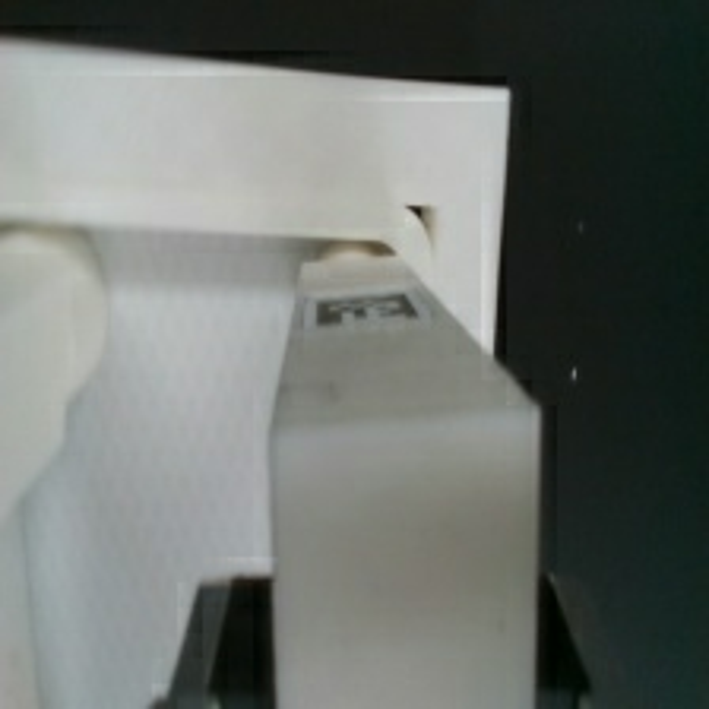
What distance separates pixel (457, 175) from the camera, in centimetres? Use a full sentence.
From where the picture was taken, pixel (457, 175) is about 15.3 cm away.
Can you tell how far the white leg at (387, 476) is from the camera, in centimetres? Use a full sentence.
Relative to the camera, the white leg at (387, 476) sits at a depth of 6.4 cm.
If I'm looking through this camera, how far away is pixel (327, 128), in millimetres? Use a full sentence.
From where the picture was taken, pixel (327, 128) is about 149 mm away.
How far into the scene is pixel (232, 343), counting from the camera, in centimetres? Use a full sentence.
Relative to the camera, pixel (232, 343) sits at a depth of 18.4 cm.
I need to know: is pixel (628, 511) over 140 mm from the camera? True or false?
true
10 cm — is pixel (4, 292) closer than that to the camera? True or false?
false
